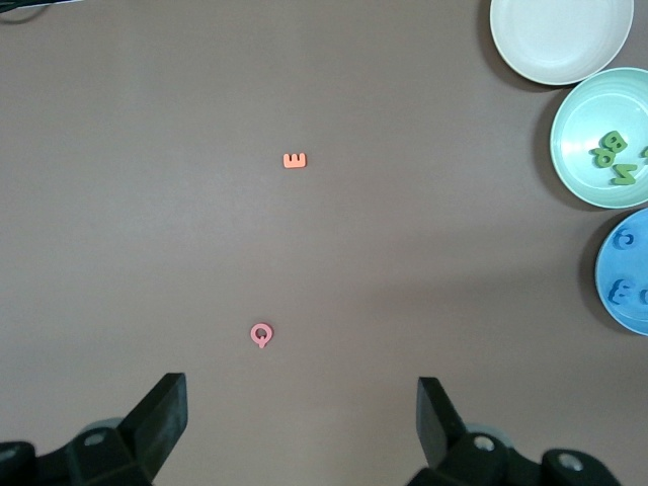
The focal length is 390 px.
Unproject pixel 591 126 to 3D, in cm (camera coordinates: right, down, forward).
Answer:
(39.3, -18.0, 57.7)

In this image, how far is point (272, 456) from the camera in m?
0.63

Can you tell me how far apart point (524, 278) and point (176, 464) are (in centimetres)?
63.2

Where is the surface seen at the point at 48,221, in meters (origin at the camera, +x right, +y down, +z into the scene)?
(-0.434, -0.041, 0.605)

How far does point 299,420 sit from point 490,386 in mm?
309

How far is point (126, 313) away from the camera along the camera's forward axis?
0.62 metres

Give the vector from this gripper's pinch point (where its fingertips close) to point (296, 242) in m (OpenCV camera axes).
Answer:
(-0.037, -0.070, 0.438)

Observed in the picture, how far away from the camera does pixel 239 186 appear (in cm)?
59.6

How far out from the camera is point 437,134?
1.923 ft

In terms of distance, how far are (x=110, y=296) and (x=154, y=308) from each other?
0.234 feet

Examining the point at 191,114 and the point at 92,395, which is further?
the point at 92,395

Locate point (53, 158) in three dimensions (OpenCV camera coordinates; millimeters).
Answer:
(-420, -136, 596)

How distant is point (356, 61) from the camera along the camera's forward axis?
22.78 inches

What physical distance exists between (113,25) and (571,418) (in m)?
0.93

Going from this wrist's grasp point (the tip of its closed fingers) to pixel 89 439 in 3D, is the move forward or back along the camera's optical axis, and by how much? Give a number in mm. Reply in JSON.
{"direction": "back", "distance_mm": 56}

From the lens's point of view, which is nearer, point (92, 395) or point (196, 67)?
point (196, 67)

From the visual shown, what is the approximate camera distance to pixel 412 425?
2.051 ft

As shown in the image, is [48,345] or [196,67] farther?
[48,345]

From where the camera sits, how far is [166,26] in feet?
1.90

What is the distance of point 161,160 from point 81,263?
207 mm

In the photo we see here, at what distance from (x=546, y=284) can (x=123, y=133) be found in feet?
2.26

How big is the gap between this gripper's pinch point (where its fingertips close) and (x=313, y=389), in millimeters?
486

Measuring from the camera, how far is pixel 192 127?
59.0 cm

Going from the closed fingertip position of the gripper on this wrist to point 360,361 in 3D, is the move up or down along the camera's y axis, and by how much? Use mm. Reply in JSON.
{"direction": "down", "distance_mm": 118}

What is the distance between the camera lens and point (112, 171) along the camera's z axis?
1.958 ft
